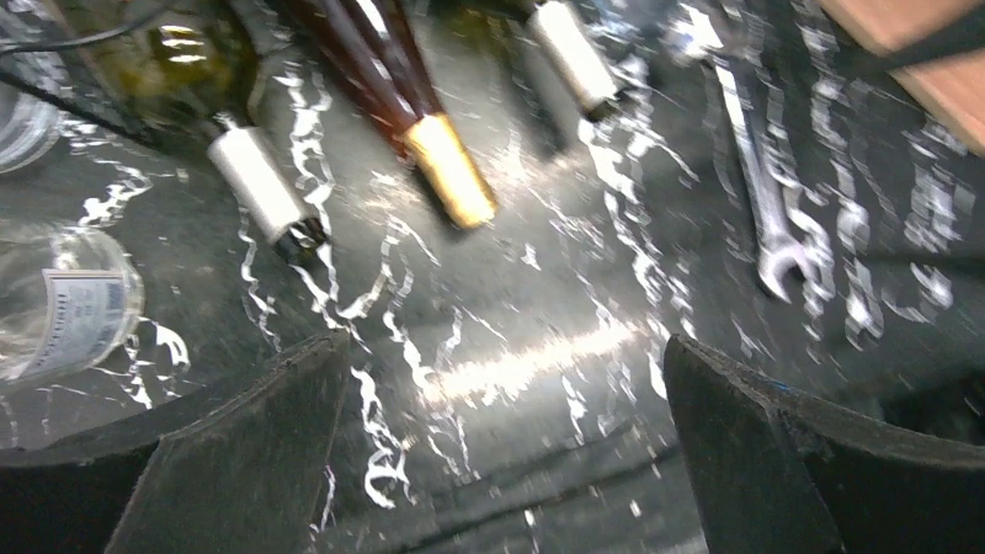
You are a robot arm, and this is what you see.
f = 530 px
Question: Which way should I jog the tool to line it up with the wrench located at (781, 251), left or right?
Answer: right

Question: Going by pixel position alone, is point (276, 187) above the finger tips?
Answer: yes

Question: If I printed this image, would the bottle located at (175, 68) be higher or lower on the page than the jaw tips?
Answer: higher

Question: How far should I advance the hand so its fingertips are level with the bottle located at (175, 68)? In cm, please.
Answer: 15.9 cm

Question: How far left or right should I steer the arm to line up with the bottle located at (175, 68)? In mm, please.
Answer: left by 160 mm

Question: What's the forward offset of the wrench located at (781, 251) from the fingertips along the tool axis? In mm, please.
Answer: 188 mm

